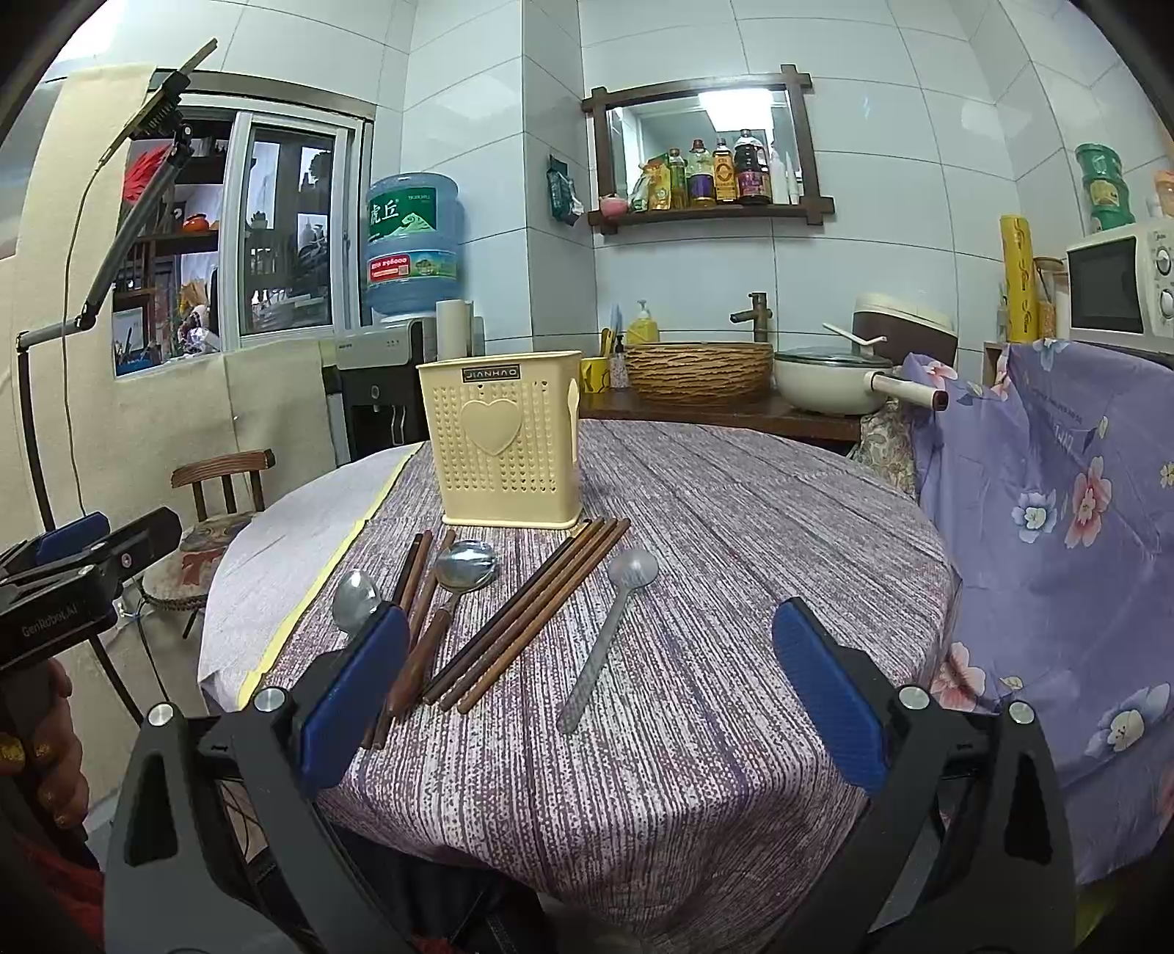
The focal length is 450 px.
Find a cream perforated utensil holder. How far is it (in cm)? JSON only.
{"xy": [503, 415], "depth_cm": 37.9}
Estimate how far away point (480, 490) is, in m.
0.410
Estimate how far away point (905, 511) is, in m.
0.382
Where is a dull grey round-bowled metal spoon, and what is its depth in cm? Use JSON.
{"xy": [356, 597], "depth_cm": 26.5}
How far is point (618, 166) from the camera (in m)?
1.264
